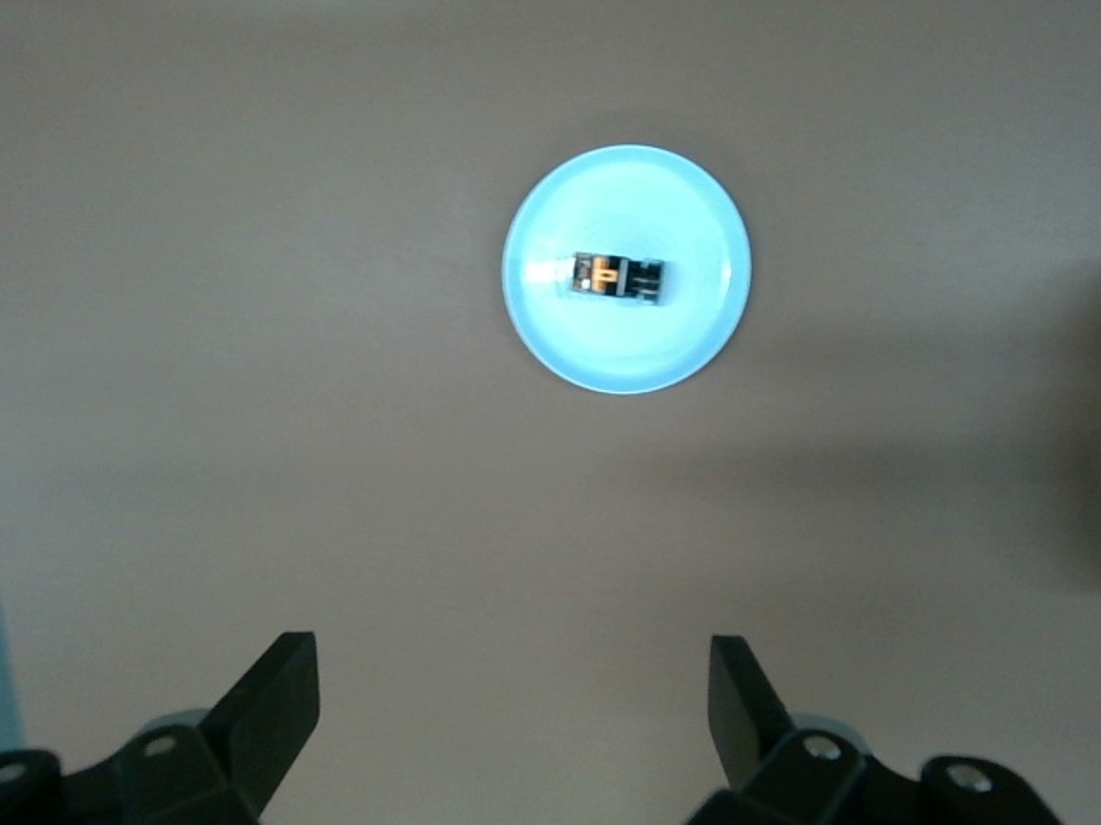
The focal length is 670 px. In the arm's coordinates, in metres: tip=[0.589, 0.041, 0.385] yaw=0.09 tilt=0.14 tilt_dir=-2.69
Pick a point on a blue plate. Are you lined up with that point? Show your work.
Blue plate: at (632, 201)
Spot straight below the gripper: (605, 430)
Offset right in the picture ≈ 0.023 m
Offset up in the picture ≈ 0.178 m
Picture right, in the arm's axes = (cos(yaw), sin(yaw)) = (cos(0.09), sin(0.09)) = (0.996, 0.090)
Picture up, in the arm's axes = (-sin(yaw), cos(yaw)) = (-0.090, 0.996)
Move = offset right × picture right + offset up × picture up = 0.023 × (0.996, 0.090) + 0.178 × (-0.090, 0.996) = (0.007, 0.179) m
Target = tip + move = (0.589, 0.041) + (0.007, 0.179) = (0.596, 0.220) m
Distance to move = √(0.007² + 0.179²) = 0.179 m
Lined up (within 0.02 m)? 0.179 ≥ 0.02, so no
